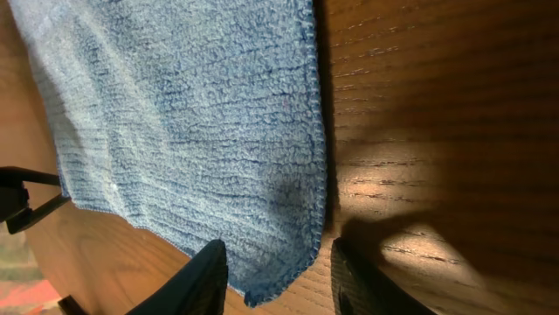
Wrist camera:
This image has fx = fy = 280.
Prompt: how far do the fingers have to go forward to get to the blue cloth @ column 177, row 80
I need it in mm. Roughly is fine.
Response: 50 mm

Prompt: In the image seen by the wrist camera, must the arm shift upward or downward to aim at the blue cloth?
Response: Up

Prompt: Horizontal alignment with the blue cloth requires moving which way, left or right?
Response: Left

